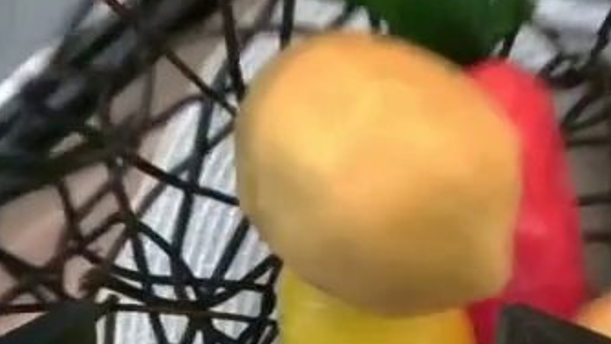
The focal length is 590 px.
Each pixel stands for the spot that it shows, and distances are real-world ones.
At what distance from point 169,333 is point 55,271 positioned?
2.40 inches

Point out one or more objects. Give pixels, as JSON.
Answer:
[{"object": "yellow lemon", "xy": [375, 172]}, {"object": "basket", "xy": [185, 310]}, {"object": "red pepper", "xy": [540, 202]}]

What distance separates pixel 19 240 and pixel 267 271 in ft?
0.39

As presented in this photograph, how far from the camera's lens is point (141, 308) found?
0.23 m

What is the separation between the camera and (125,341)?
0.770ft

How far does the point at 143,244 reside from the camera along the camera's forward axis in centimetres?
24.4

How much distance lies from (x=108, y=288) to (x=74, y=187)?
50 millimetres

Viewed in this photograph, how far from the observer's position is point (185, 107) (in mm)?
255

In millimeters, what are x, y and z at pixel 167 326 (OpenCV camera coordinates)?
(-57, 63, 233)

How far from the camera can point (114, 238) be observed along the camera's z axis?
0.25 meters

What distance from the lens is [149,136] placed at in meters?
0.26

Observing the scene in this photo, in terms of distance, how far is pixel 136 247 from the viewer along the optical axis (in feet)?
0.80

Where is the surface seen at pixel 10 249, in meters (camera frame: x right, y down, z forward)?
(-0.134, 0.035, 0.255)

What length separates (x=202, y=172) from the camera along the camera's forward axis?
9.74 inches
